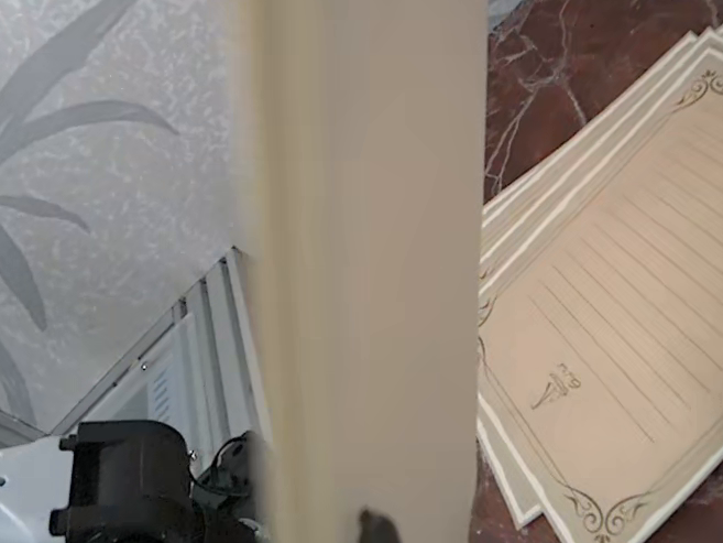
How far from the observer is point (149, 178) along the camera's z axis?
0.702m

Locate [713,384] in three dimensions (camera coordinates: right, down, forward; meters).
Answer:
(0.172, 0.048, 0.384)

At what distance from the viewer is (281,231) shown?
0.070 metres

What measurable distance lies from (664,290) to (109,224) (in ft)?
1.666

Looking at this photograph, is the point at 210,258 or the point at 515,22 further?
the point at 210,258

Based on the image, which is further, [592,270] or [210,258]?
[210,258]

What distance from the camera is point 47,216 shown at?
69.6cm

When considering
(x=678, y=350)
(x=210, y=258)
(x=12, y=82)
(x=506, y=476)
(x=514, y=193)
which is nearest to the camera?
(x=678, y=350)

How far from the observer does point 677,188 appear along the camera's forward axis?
446 millimetres

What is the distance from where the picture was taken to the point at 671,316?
0.414m

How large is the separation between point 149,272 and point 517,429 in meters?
0.441

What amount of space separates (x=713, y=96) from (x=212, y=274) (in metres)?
0.494

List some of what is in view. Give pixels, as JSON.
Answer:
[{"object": "stationery paper", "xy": [353, 30]}]

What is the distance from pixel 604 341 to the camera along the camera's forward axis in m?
0.435

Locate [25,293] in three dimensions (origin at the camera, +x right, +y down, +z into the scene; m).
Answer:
(-0.328, 0.015, 0.734)

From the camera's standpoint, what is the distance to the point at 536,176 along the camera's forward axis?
0.526 meters

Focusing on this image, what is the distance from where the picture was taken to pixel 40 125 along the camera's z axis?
64.4cm

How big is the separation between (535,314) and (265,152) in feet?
1.397
